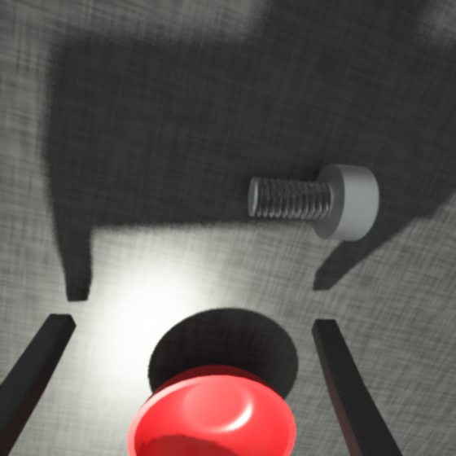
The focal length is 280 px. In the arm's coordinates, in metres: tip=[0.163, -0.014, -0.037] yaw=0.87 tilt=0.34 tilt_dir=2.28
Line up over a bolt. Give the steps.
Bolt: at (326, 202)
Where the gripper would land: (196, 305)
Error right in the image ~ 0.050 m
Error up in the image ~ 0.058 m
Image right, in the arm's axes = (cos(yaw), sin(yaw)) = (cos(0.87), sin(0.87)) = (0.645, 0.764)
Image up, in the arm's axes = (-sin(yaw), cos(yaw)) = (-0.764, 0.645)
Move = error right * image right + error up * image up = 0.050 * (0.645, 0.764) + 0.058 * (-0.764, 0.645) = (-0.012, 0.076) m
Goal = tip + move = (0.163, -0.014) + (-0.012, 0.076) = (0.151, 0.062) m
Length of the move = sqrt((-0.012)**2 + 0.076**2) = 0.077 m
Lined up before moving (within 0.02 m)? 0.077 >= 0.02, so no
